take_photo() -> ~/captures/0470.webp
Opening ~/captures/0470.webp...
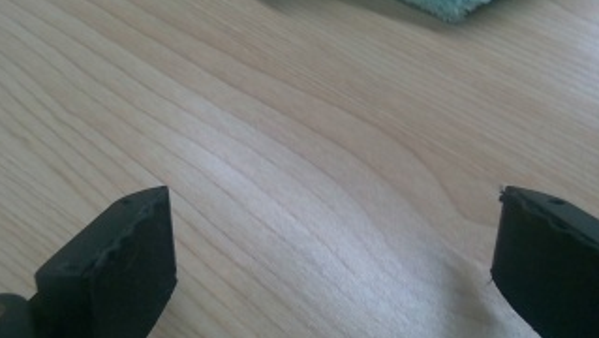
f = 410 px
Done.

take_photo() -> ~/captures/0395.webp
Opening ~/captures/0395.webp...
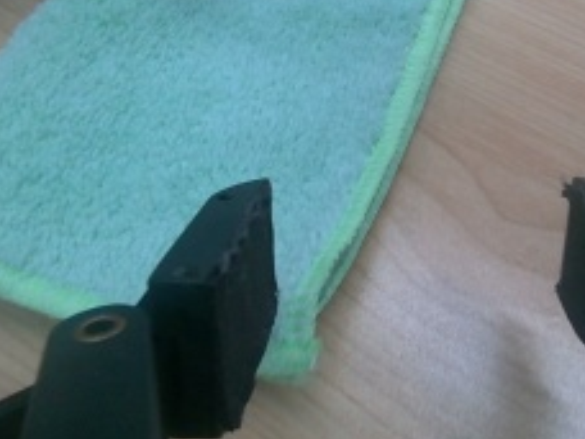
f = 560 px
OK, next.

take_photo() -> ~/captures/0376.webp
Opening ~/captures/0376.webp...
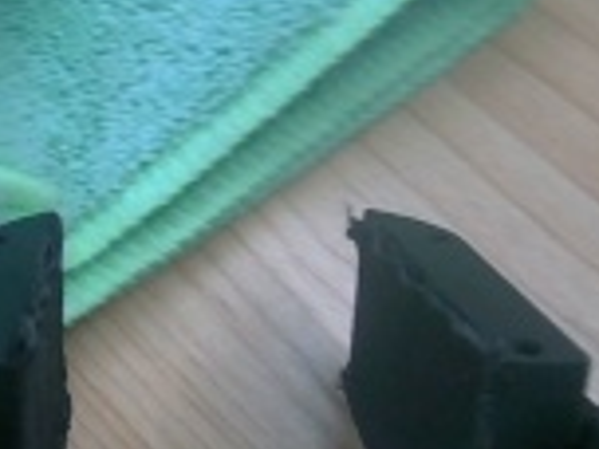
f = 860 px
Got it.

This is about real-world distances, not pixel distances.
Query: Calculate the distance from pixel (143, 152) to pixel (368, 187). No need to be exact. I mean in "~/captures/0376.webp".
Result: 4 cm
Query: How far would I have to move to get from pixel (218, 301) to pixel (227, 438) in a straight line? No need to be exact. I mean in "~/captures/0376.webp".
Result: 2 cm
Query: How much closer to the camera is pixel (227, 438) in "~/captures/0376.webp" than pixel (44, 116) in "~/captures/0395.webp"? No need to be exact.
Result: 6 cm
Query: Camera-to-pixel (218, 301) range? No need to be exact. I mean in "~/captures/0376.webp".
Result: 13 cm
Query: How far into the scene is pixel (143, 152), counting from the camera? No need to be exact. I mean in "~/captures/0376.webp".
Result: 13 cm
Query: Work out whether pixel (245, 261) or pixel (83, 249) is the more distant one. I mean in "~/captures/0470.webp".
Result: pixel (245, 261)
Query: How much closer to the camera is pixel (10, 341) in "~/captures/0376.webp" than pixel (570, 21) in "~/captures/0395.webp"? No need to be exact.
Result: 10 cm
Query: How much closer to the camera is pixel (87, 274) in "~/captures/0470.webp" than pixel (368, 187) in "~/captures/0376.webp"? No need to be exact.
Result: 8 cm
